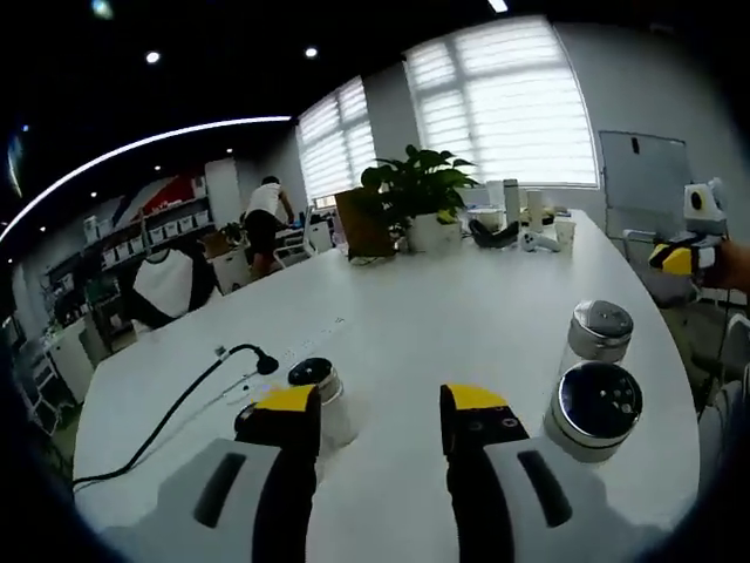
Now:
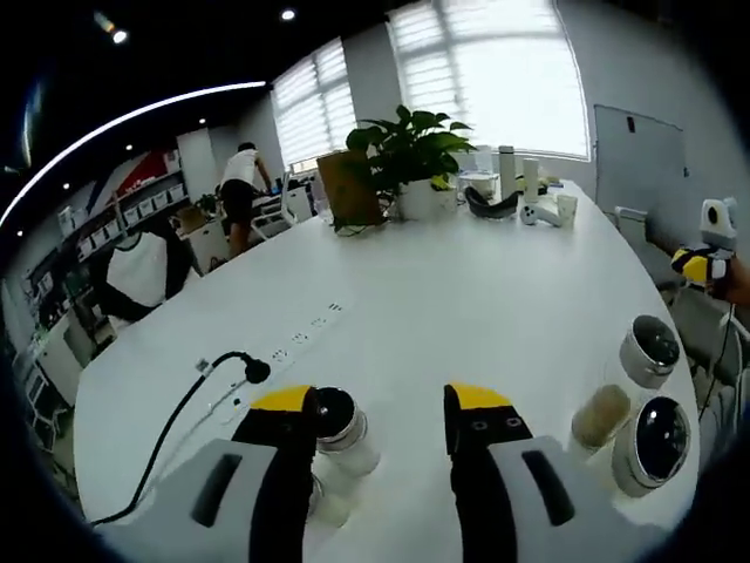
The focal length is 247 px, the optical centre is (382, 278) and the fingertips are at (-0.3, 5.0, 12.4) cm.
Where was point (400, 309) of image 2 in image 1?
[399, 323]
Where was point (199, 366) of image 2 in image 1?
[218, 351]
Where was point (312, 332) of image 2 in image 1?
[320, 339]
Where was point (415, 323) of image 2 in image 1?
[411, 334]
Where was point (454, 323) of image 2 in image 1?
[446, 334]
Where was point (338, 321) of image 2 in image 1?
[343, 332]
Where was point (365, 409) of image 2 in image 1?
[356, 397]
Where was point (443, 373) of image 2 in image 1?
[439, 376]
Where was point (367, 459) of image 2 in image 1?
[347, 426]
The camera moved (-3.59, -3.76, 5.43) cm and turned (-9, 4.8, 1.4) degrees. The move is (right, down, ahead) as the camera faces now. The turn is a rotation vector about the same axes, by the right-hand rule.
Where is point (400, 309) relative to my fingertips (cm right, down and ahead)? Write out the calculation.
Same point in image 1: (399, 323)
Lens distortion: small
With the camera's turn undone = (399, 323) rotated by (9, -4.8, -1.4) degrees = (379, 283)
Shift in y = 283 - 309 = -26 px
Pixels from centre = 283 - 278 = 5 px
Depth = (focal length * move down - pixels from centre * move ahead) / shift = (247 * (-3.76) - 5 * 5.43) / (-26) = (-928.72 - 27.15) / (-26) = -955.87 / (-26) = 36.8 cm
Right of the camera = (x - centre x) * depth / focal length = (400 - 382) * 36.8 / 247 = 2.7 cm
Down from the camera = (y - centre y) * depth / focal length = (309 - 278) * 36.8 / 247 = 4.6 cm
From the fingertips = (right, down, depth) - fingertips = (2.7, 4.6, 36.8) - (-0.3, 5.0, 12.4) = (3.0, -0.4, 24.4) cm
Between the fingers? no
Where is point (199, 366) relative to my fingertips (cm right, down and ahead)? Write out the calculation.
Same point in image 1: (218, 351)
Lens distortion: too large to triangulate
Depth ~ 21.3 cm
Right of the camera ~ -21.1 cm
Down from the camera ~ 10.1 cm
From the fingertips = (right, down, depth) - fingertips = (-21.1, 10.1, 21.3) - (-0.3, 5.0, 12.4) = (-20.8, 5.1, 8.9) cm
Between the fingers? no
